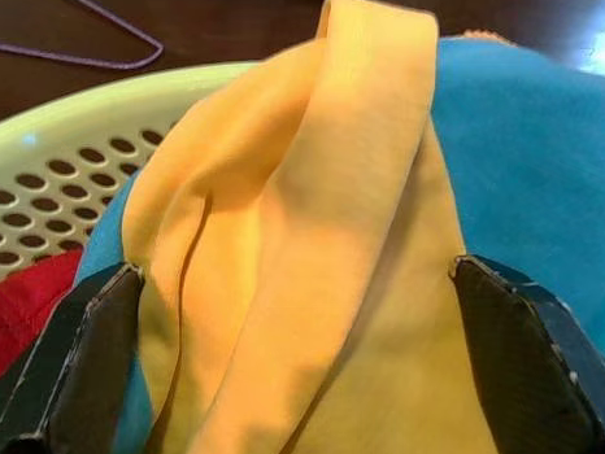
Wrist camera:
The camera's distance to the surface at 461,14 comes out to 36.0 cm.
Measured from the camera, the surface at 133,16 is 38.3 cm away.
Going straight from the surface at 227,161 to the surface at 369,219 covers 3.1 cm.
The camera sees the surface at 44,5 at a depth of 40.1 cm.
